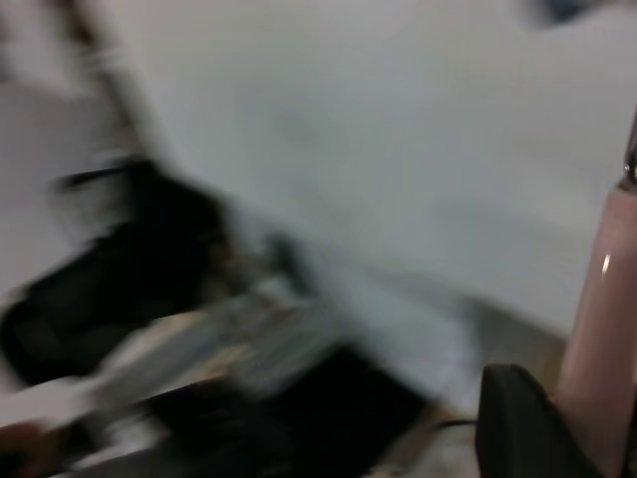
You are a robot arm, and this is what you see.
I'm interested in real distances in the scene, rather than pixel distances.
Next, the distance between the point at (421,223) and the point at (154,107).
roughly 384mm
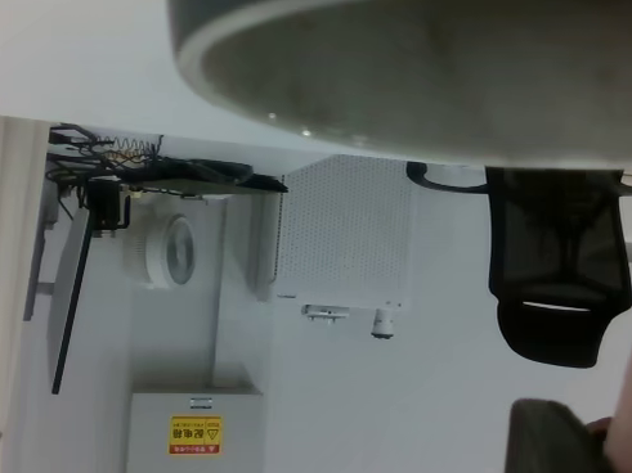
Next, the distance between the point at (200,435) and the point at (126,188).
roughly 822mm
